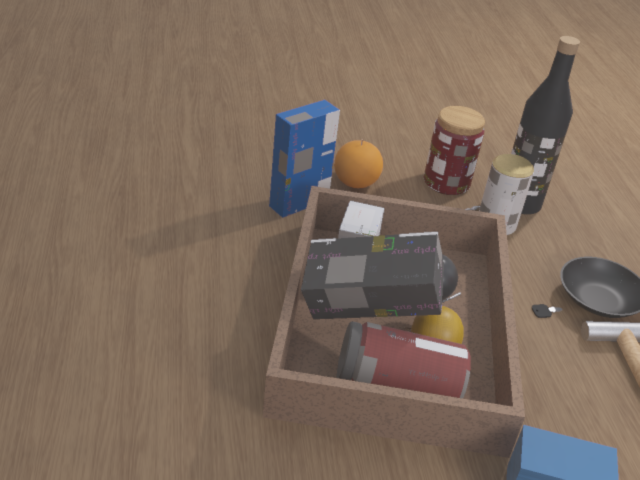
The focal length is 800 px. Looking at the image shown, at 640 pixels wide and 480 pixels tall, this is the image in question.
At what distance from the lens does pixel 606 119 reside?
167.9 cm

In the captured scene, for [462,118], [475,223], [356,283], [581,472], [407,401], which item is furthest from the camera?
[462,118]

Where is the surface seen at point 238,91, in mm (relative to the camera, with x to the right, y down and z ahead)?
(-164, -299, 1618)

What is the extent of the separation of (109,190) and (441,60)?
0.874 metres

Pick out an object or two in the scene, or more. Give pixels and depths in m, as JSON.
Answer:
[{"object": "bottle", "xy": [546, 124], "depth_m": 1.266}, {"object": "jar", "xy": [454, 150], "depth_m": 1.335}]

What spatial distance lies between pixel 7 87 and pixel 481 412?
111.4cm

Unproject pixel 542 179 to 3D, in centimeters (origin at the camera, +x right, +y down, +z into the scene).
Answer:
(36.9, -10.0, 133.0)

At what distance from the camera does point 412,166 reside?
145.8 cm

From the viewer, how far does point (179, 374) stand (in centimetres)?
101.4

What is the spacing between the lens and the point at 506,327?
1.031 m

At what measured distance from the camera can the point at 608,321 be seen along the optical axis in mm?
1174

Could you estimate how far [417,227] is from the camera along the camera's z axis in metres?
1.250

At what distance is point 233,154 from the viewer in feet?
4.694

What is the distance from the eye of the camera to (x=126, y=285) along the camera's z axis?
1.134 m

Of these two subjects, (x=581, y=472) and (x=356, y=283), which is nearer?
(x=581, y=472)

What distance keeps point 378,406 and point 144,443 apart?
274 mm

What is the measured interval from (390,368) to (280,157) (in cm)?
42.8

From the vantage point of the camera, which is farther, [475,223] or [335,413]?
[475,223]
